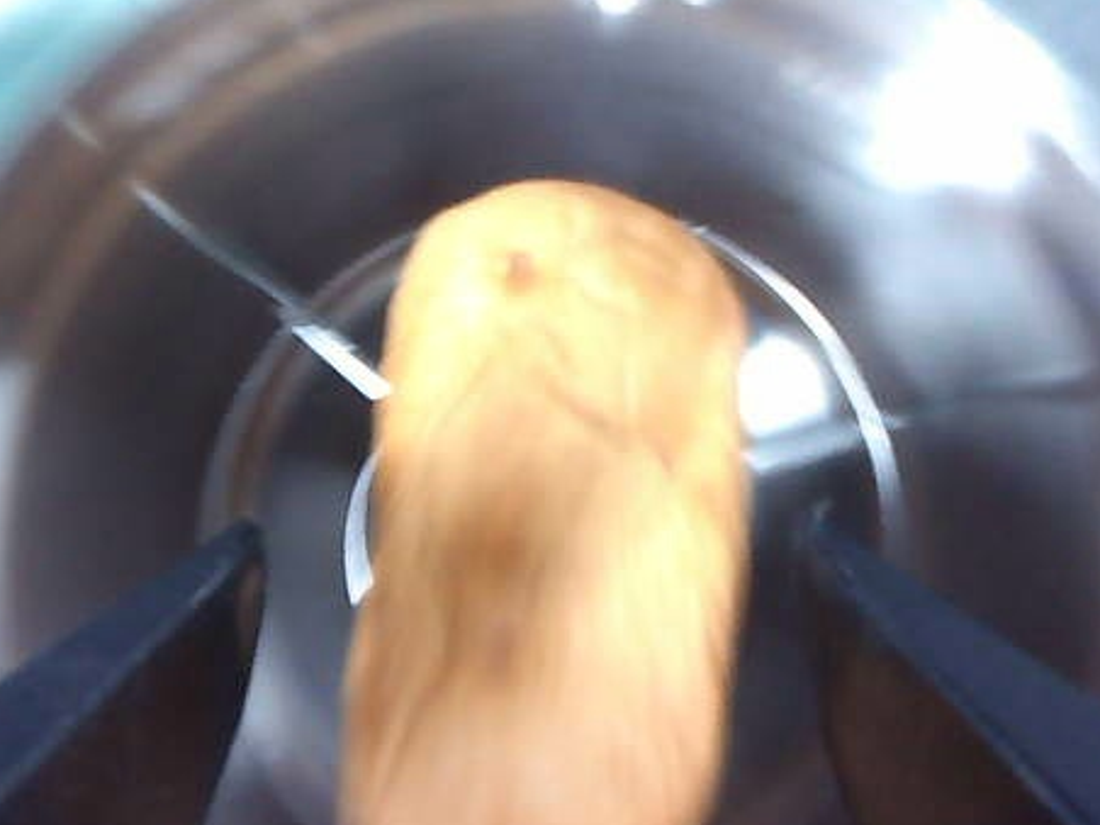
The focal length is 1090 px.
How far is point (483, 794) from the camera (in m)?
0.12
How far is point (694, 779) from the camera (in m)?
0.12
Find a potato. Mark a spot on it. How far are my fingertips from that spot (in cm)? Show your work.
Where the fingertips would meet: at (534, 556), depth ≈ 12.3 cm
Potato: at (541, 668), depth ≈ 11.9 cm
Forward = object depth − fingertip depth = 11.9 − 12.3 = -0.4 cm
Right of the fingertips ≈ 0.1 cm
Down from the fingertips ≈ 1.1 cm
Straight-line distance = √(forward² + right² + down²) = √((-0.4)² + 0.1² + 1.1²) = 1.2 cm
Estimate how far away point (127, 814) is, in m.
0.09
